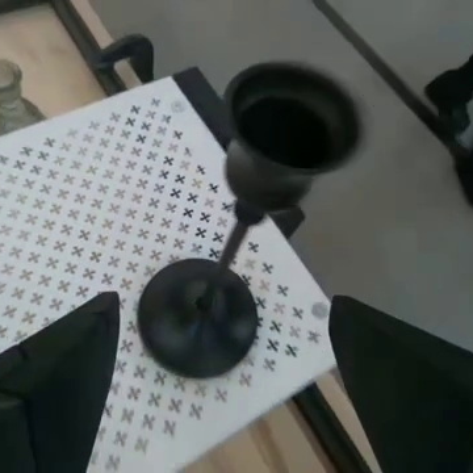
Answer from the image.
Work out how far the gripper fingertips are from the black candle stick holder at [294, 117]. Approx. 50 mm.
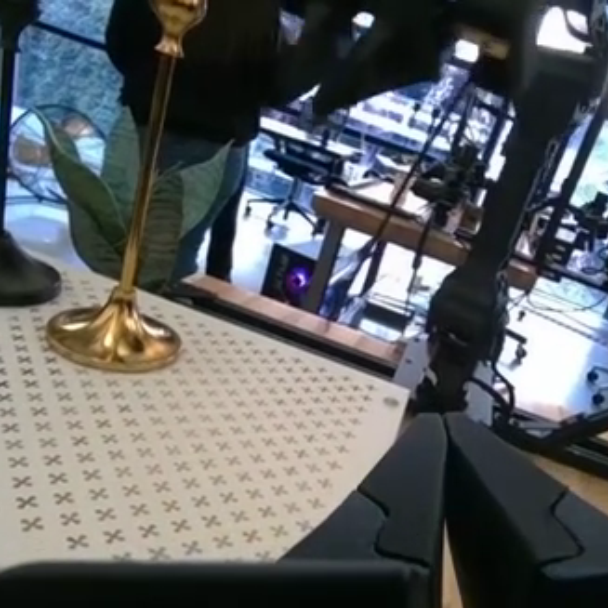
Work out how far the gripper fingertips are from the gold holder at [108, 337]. Approx. 257 mm.
